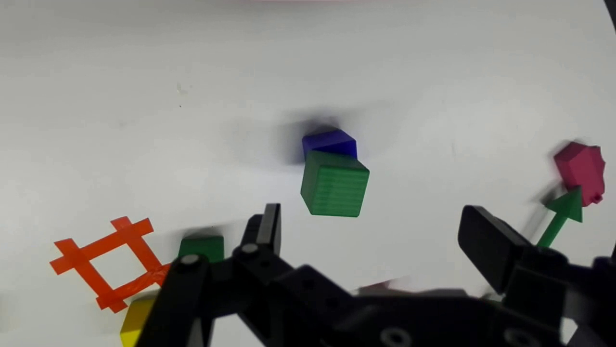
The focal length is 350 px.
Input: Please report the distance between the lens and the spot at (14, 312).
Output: ~39.7 cm
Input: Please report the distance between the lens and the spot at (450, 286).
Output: ~53.4 cm
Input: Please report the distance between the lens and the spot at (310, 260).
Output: ~46.1 cm
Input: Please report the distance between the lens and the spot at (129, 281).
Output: ~41.4 cm
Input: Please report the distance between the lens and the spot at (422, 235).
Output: ~48.7 cm
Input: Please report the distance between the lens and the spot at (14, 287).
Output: ~38.6 cm
